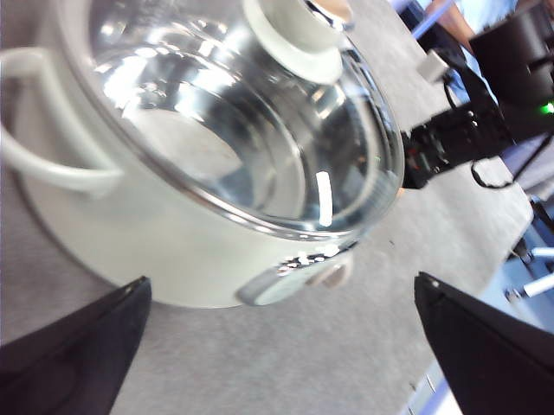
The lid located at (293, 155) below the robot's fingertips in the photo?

no

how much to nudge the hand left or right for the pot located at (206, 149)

left: 73 mm

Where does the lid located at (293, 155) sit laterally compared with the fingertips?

right: 9 mm

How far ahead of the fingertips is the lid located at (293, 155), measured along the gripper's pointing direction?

254 mm

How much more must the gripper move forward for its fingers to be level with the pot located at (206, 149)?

256 mm

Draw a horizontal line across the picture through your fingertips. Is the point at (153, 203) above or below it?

above

